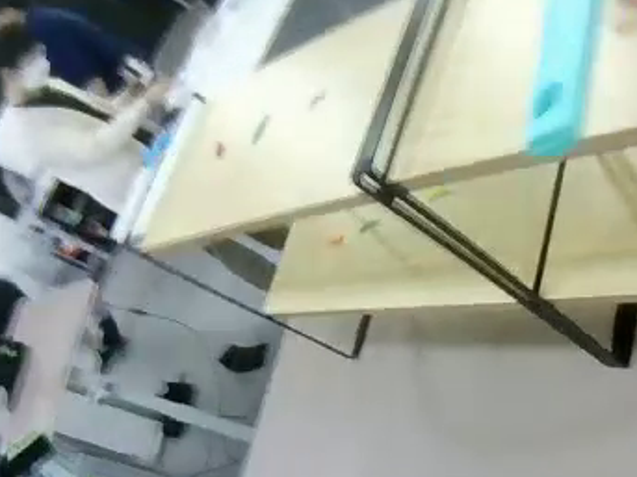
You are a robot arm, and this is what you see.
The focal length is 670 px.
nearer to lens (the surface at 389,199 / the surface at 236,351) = surface at 389,199
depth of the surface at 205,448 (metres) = 2.74
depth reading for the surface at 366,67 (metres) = 0.52
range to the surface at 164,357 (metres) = 3.43
